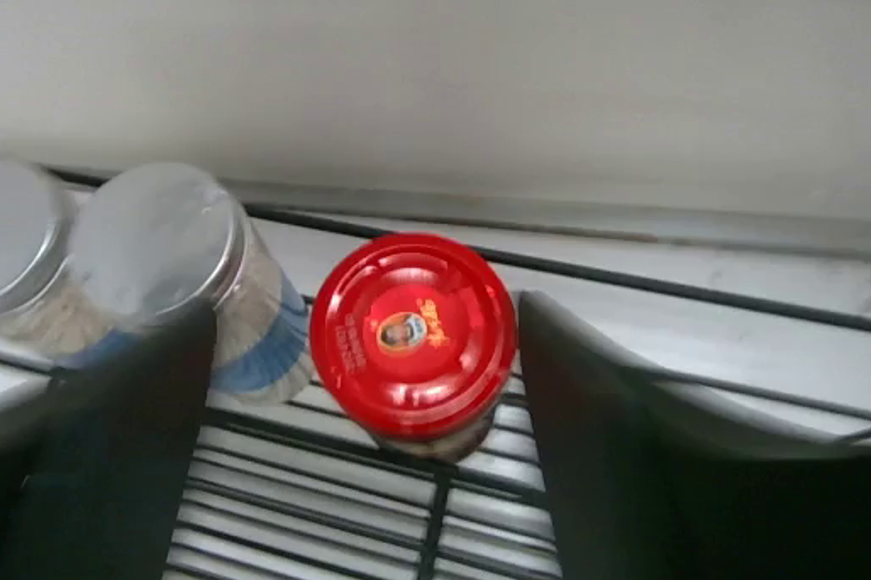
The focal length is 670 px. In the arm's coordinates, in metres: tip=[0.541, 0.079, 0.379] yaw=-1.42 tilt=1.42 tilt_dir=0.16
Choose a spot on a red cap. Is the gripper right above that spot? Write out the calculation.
Red cap: pixel (414, 328)
Spot straight below the gripper: (395, 398)
Offset right in the image ≈ 0.006 m
Offset up in the image ≈ 0.022 m
Image right, in the arm's axes = (cos(yaw), sin(yaw)) = (cos(-1.42), sin(-1.42)) = (0.150, -0.989)
Image up, in the arm's axes = (-sin(yaw), cos(yaw)) = (0.989, 0.150)
Move = offset right × image right + offset up × image up = 0.006 × (0.150, -0.989) + 0.022 × (0.989, 0.150) = (0.023, -0.003) m
Goal = tip + move = (0.541, 0.079) + (0.023, -0.003) = (0.564, 0.076) m
Length of the move = √(0.023² + (-0.003)²) = 0.023 m
Lined up (within 0.02 m)? 0.023 ≥ 0.02, so no
